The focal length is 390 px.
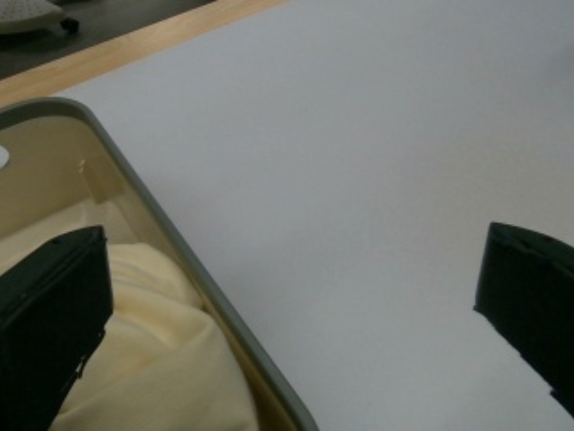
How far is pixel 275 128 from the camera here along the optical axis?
34.7 cm

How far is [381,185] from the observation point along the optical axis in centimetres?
31.1

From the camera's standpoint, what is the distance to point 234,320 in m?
0.148

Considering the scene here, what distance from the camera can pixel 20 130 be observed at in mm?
225

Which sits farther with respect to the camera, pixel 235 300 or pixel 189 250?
pixel 235 300

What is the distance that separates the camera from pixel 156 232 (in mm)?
189

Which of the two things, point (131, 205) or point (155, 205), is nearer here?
point (155, 205)

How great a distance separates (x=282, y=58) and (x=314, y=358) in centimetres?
31.2

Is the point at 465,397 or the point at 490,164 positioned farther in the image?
the point at 490,164

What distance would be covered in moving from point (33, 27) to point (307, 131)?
1618 millimetres

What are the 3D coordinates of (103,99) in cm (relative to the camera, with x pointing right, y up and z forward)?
(-17.9, 11.3, 36.2)

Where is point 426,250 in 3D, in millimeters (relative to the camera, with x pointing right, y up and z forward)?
(95, -24, 277)

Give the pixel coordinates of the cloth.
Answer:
[162, 360]

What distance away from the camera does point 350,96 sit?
1.241 ft

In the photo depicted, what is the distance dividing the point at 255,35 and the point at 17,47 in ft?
4.979

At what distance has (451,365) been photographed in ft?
0.758

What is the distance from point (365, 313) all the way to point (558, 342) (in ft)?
0.579

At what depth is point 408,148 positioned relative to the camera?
0.338 metres
